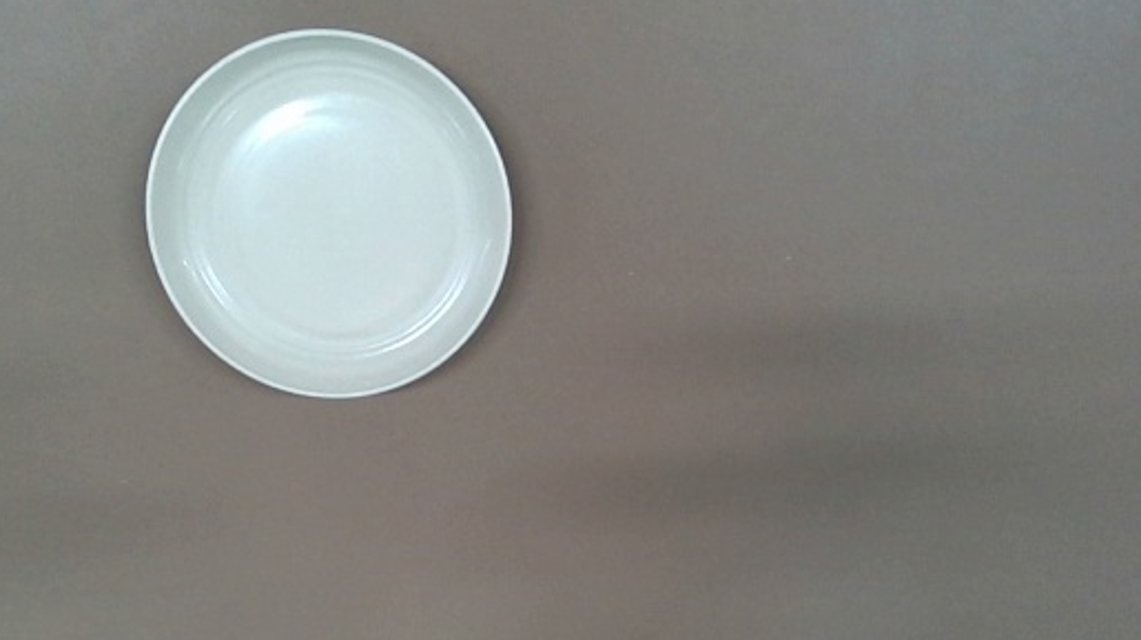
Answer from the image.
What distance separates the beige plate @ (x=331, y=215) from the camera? Roughly 48.7 centimetres.
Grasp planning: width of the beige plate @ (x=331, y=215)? Approximately 20.1 centimetres.
